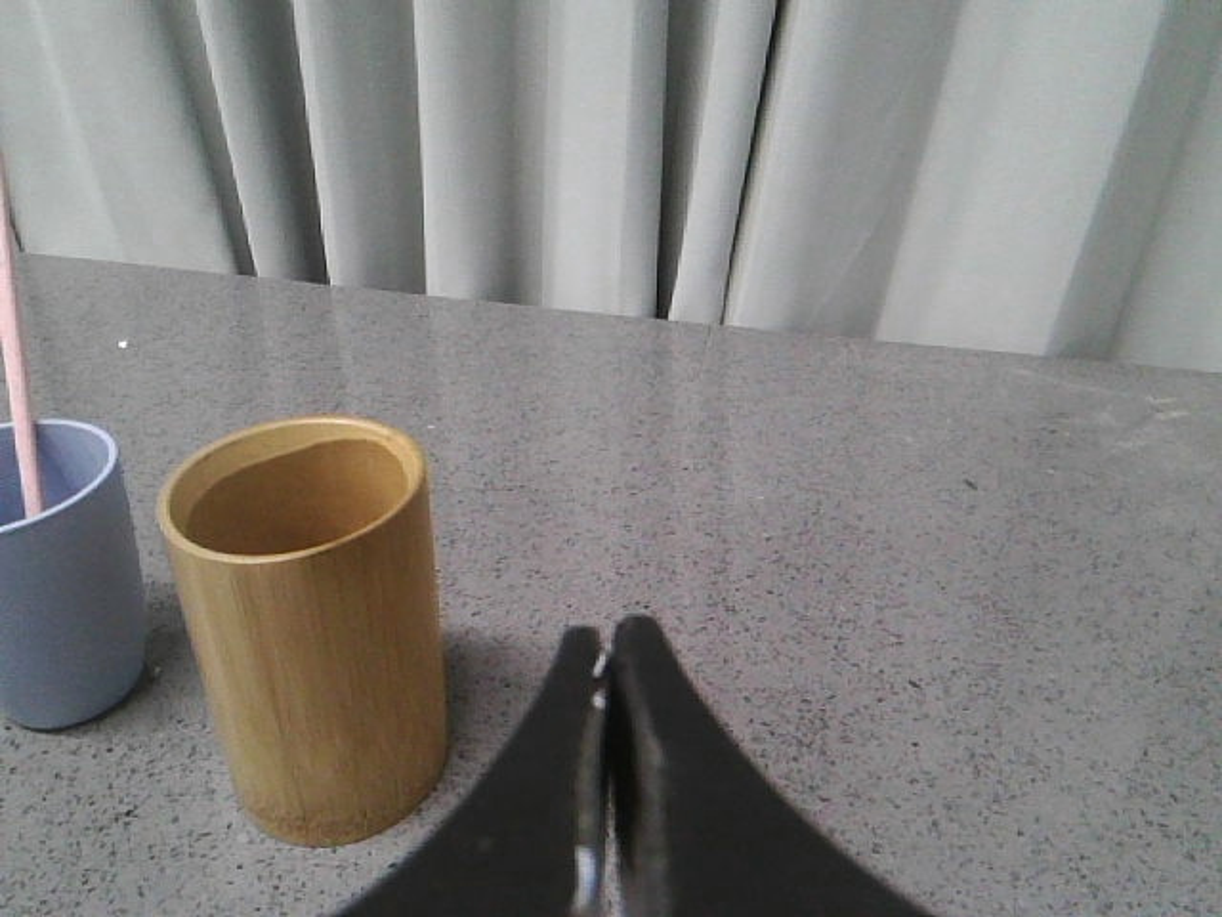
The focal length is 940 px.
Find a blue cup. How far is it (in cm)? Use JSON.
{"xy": [73, 625], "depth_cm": 34.5}
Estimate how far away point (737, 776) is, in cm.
7.8
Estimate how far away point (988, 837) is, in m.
0.340
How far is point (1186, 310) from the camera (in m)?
0.679
